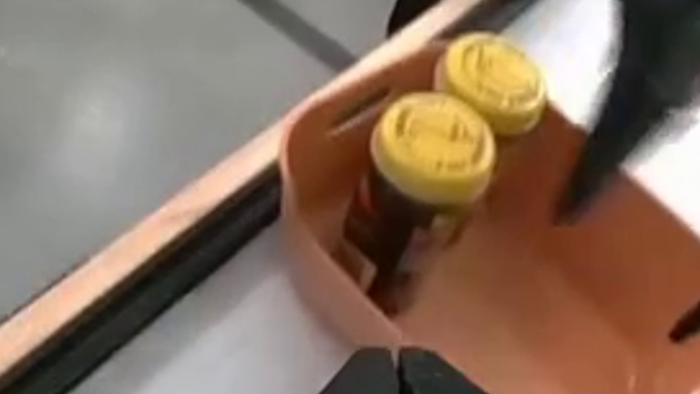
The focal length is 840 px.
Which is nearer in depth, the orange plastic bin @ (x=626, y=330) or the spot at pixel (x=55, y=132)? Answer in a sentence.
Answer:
I'd say the orange plastic bin @ (x=626, y=330).
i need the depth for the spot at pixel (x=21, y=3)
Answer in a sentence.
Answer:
The spot at pixel (x=21, y=3) sits about 165.5 cm away.
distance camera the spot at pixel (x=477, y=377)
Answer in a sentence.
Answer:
It's about 40.2 cm away.
